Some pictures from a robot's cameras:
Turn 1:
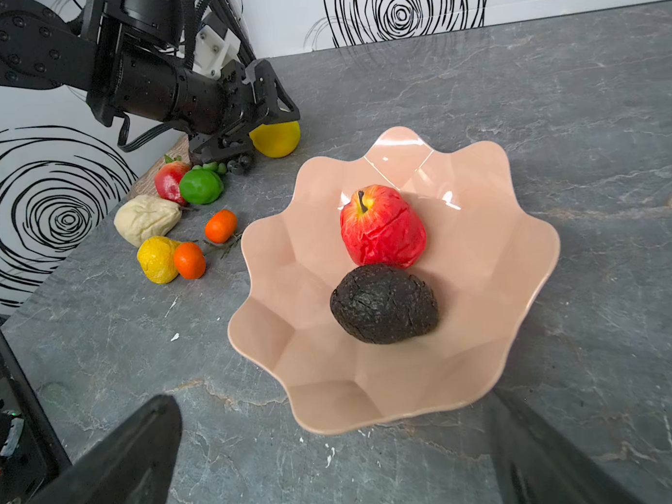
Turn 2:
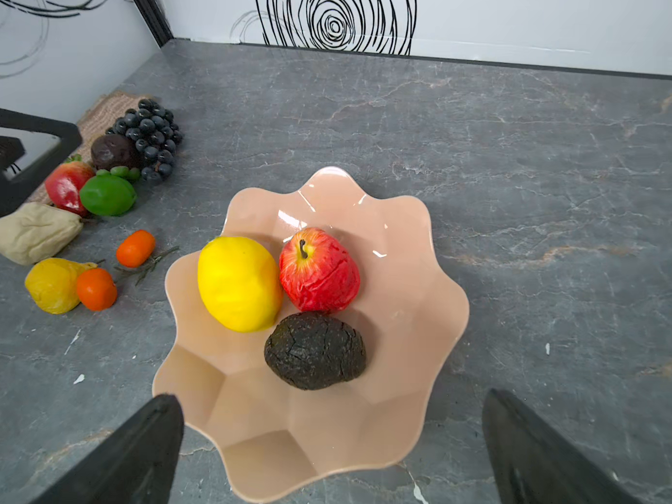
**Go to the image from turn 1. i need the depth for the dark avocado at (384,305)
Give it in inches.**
9.1 inches.

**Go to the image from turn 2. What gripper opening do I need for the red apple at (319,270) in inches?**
2.5 inches.

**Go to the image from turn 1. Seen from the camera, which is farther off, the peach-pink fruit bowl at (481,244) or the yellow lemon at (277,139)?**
The yellow lemon.

